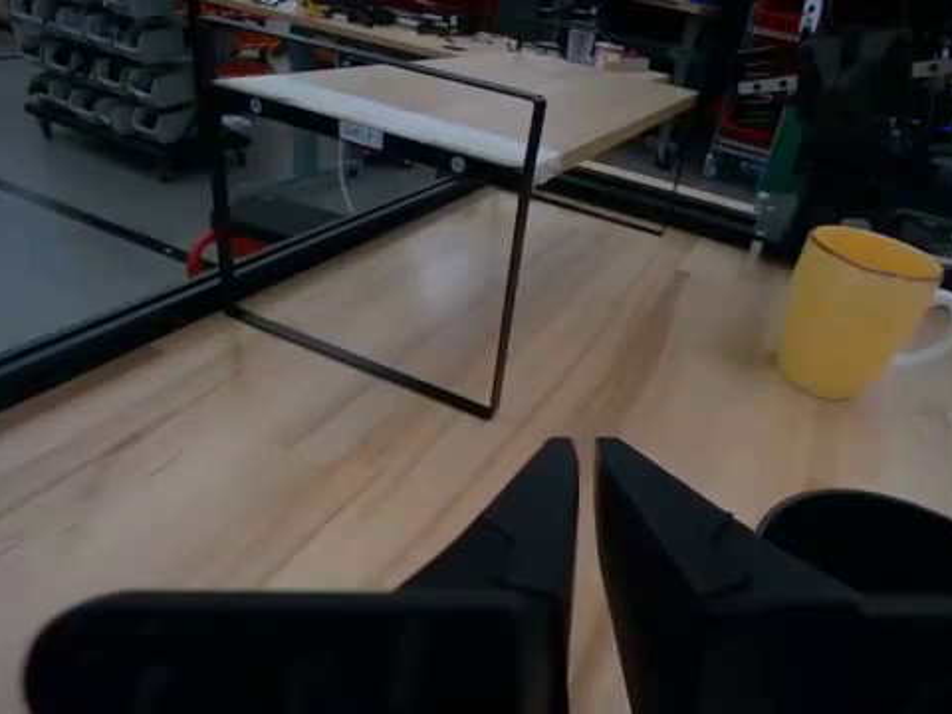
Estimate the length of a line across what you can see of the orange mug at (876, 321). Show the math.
True span ≈ 10.6 cm
Edge pixels: (863, 389), (893, 239)
Span in the image = sqrt((893 - 863)^2 + (389 - 239)^2) = 153 px
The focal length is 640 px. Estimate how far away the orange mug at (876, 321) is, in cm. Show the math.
Depth = focal length * true span / span in the image = 640 * 10.6 / 153 = 44.3 cm
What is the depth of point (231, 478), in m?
0.307
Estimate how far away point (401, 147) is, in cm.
33.0
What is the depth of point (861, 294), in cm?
40.7
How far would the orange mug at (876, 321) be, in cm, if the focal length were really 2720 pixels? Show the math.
Depth = focal length * true span / span in the image = 2720 * 10.6 / 153 = 188.4 cm
